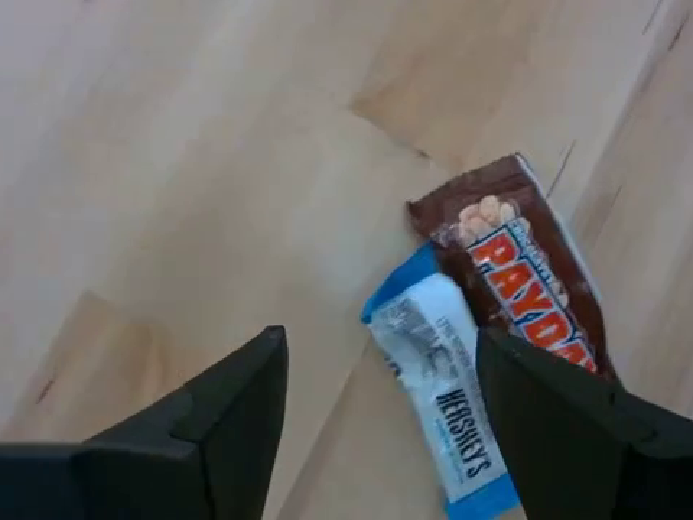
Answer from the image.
<question>Which side of centre, right or left, is the only one the dark brown bar @ (526,275) is absent from?</question>
<answer>left</answer>
<question>Is the gripper's horizontal pixel coordinate larger or smaller than the dark brown bar @ (526,275)'s, when x is measured from the right edge of the camera image?</question>
<answer>larger</answer>
<question>Compared with the dark brown bar @ (526,275), does the blue-and-white bar @ (446,397) have more room between it and the photo's bottom edge?</question>
<answer>no</answer>
